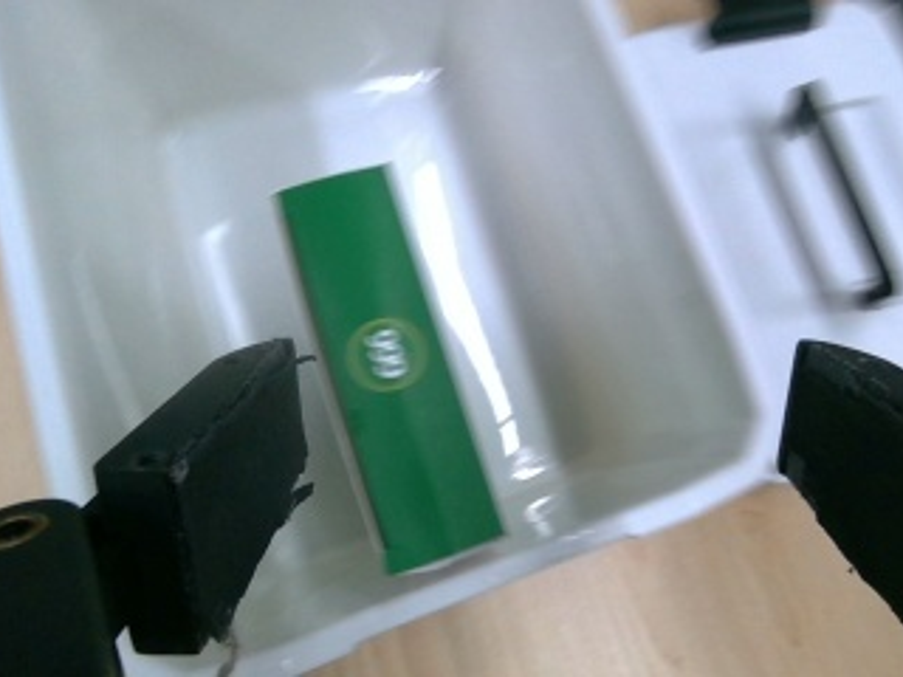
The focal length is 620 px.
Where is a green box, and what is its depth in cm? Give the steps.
Position in the image: (362, 289)
Endpoints: (331, 178), (447, 556)
Apparent size = √((447 − 331)² + (556 − 178)²) = 395 px
Real size ≈ 8.4 cm
Depth = focal length × real size ÷ apparent size = 620 × 8.4 ÷ 395 = 13.2 cm
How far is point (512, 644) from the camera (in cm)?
26.2
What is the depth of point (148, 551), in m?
0.065
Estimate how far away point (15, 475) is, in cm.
25.1
